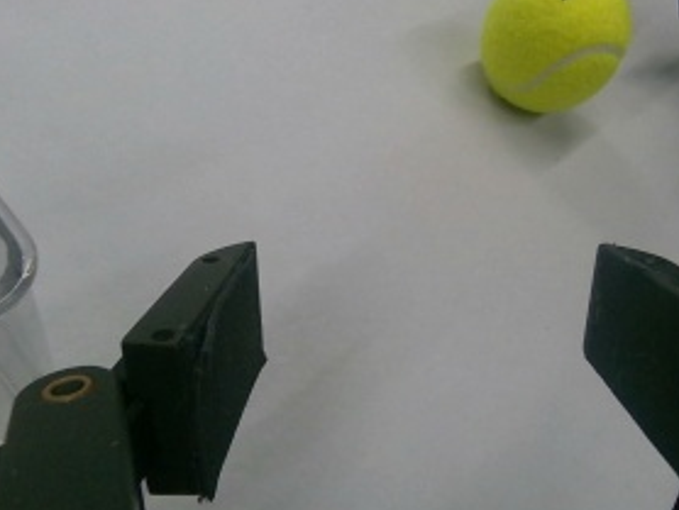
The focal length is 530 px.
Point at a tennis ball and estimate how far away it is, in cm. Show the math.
Position in the image: (555, 25)
Endpoints: (482, 46), (626, 46)
Size in pixels = 626 - 482 = 144 px
Real size ≈ 6.1 cm
Depth = focal length * real size / size in pixels = 530 * 6.1 / 144 = 22.5 cm
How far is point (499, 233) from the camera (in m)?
0.219
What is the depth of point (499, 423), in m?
0.173
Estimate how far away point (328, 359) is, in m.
0.165
